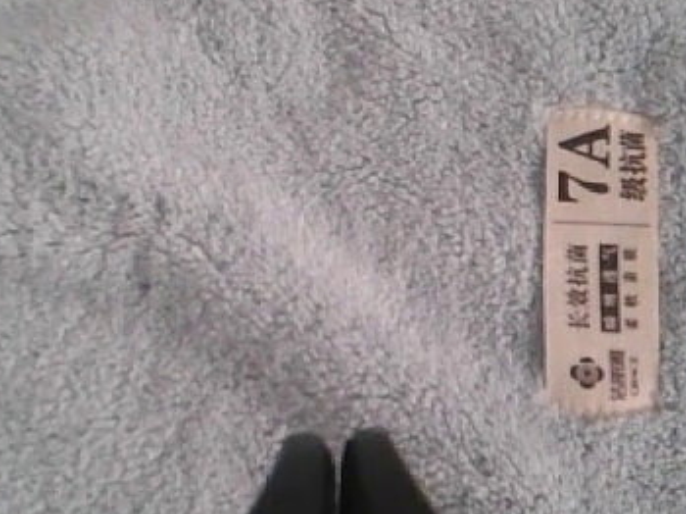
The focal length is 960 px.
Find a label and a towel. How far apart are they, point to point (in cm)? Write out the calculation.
Label: pixel (602, 265), depth ≈ 17.8 cm
Towel: pixel (132, 163), depth ≈ 18.8 cm
Difference across the image ≈ 9.1 cm
Depth difference = 18.8 - 17.8 = 1.0 cm
Straight-line distance = sqrt(difference across the image^2 + depth difference^2) = sqrt(9.1^2 + 1.0^2) = 9.2 cm
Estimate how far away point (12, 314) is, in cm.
18.3
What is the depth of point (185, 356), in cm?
18.0
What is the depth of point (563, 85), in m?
0.19
